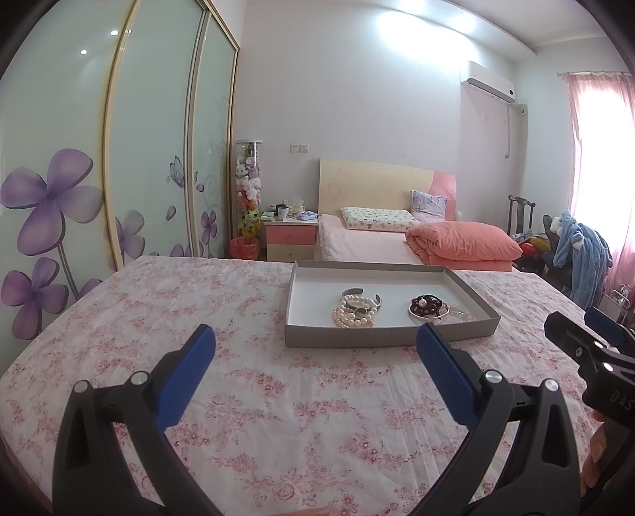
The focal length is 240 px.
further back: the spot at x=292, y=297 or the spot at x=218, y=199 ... The spot at x=218, y=199
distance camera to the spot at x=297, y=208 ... 2.3 m
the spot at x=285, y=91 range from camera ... 2.0 m
